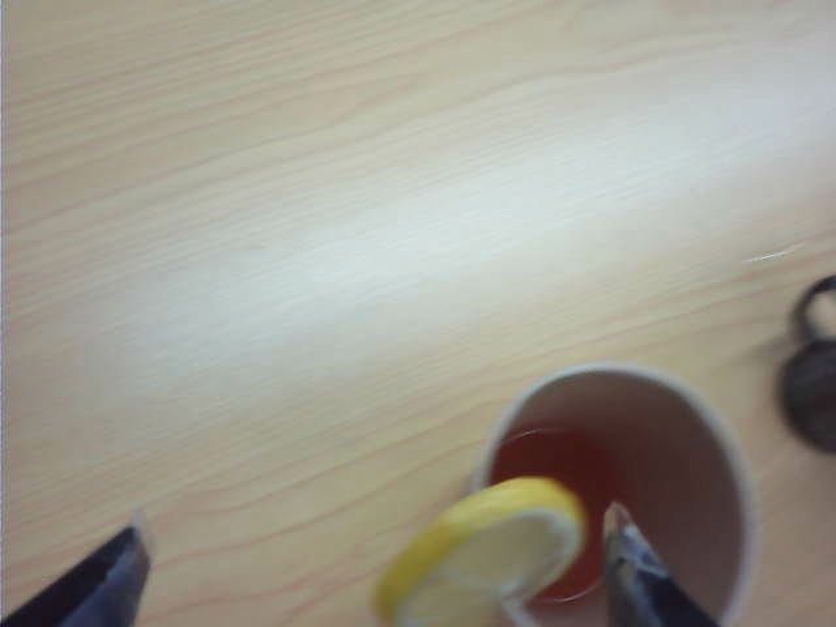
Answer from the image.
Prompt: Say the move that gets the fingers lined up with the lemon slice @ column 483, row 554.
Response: Right by 0.8 inches, down by 1.2 inches.

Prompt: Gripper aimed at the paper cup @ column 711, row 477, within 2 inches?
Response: No.

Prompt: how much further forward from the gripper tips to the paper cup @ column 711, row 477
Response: 2.3 inches.

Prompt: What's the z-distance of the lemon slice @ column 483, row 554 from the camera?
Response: 5.1 inches.

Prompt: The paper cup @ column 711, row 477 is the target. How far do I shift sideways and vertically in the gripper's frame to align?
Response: Right by 3.4 inches, down by 1.5 inches.

